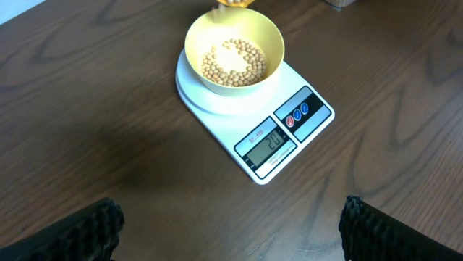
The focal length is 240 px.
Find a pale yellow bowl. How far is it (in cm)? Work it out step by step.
Pixel: (236, 24)
Endpoints: (197, 74), (273, 24)
Size in pixels = √((273 - 197)² + (74 - 24)²) = 91 px
True size ≈ 11.4 cm
Depth = focal length · true size / size in pixels = 240 · 11.4 / 91 = 30.1 cm
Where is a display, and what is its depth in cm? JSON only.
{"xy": [270, 143], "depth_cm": 30.5}
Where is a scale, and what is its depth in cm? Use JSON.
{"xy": [264, 124], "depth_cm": 31.1}
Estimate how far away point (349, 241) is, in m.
0.09
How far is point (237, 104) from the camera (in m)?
0.30
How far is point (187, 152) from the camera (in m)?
0.32
